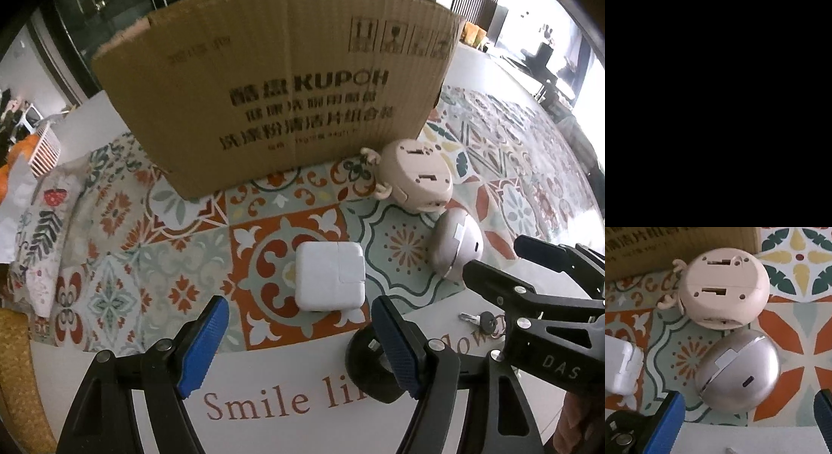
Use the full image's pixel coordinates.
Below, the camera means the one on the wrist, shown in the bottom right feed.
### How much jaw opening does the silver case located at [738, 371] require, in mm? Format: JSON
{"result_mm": 61}

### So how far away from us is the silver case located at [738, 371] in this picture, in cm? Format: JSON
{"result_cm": 14.1}

